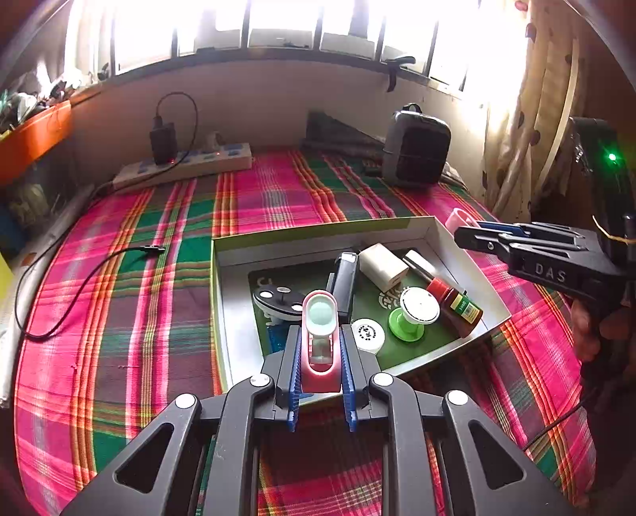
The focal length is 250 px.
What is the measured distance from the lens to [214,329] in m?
0.139

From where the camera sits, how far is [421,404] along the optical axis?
6.5 centimetres

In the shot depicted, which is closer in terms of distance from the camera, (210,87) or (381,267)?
(381,267)

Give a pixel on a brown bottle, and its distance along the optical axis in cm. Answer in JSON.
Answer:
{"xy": [457, 306], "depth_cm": 18.0}

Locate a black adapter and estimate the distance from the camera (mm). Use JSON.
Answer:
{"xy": [163, 144], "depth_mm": 308}

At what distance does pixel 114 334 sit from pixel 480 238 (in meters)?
0.310

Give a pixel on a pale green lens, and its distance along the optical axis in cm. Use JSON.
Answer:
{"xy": [320, 318], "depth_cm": 11.3}

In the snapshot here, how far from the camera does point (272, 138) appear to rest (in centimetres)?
44.7

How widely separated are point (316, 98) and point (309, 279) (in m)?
0.401

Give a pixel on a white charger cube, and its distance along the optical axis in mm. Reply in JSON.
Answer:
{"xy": [382, 266], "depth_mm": 213}

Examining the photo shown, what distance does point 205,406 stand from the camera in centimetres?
6.5

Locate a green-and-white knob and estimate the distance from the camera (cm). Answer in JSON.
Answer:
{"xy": [413, 314], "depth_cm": 16.7}

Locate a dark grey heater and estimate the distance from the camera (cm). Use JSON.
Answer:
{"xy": [417, 149], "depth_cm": 33.5}

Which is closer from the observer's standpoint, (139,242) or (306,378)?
(306,378)

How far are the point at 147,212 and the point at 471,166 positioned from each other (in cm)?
77.3

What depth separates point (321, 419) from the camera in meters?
0.140

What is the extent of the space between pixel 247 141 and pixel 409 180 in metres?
0.324

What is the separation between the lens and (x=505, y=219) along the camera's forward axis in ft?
1.598

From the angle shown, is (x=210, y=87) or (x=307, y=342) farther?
(x=210, y=87)

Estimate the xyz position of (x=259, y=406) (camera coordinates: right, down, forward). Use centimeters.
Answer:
(-1.8, 4.3, 6.7)

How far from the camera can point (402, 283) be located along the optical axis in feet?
0.755

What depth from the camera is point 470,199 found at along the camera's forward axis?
1.370ft

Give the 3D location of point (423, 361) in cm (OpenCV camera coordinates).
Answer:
(8.5, 7.4, 17.4)
